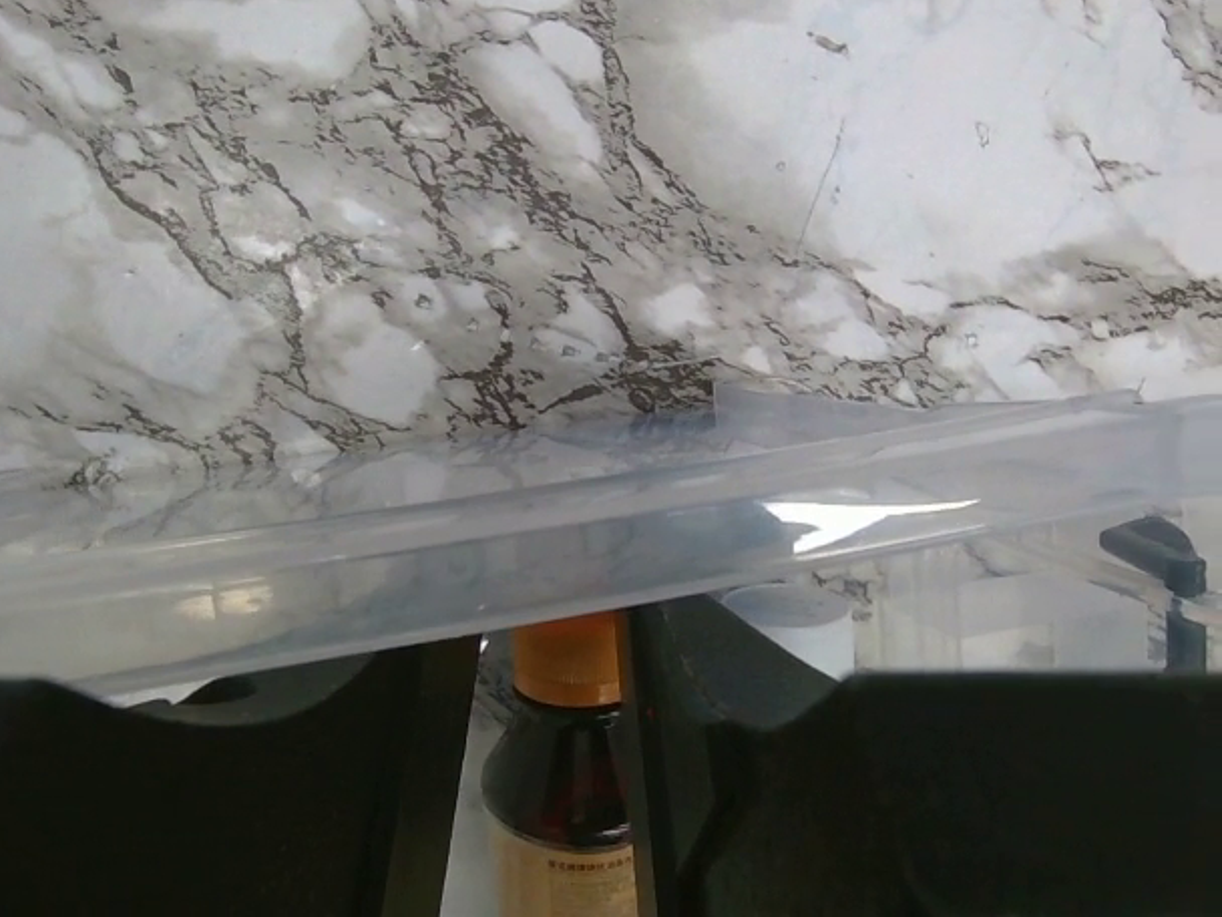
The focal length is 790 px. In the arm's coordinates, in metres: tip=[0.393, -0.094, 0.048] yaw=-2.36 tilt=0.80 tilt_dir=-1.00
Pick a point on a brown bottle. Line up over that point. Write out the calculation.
Brown bottle: at (549, 781)
Going straight down, the gripper lands at: (546, 540)
Offset right in the picture ≈ -0.001 m
Offset up in the picture ≈ -0.045 m
Picture right, in the arm's axes = (cos(yaw), sin(yaw)) = (cos(-2.36), sin(-2.36)) = (-0.710, -0.704)
Picture up, in the arm's axes = (-sin(yaw), cos(yaw)) = (0.704, -0.710)
Move = offset right × picture right + offset up × picture up = -0.001 × (-0.710, -0.704) + (-0.045) × (0.704, -0.710) = (-0.031, 0.033) m
Target = tip + move = (0.393, -0.094) + (-0.031, 0.033) = (0.362, -0.061) m
Length of the move = √((-0.031)² + 0.033²) = 0.045 m
Already lined up (within 0.02 m)? 0.045 ≥ 0.02, so no
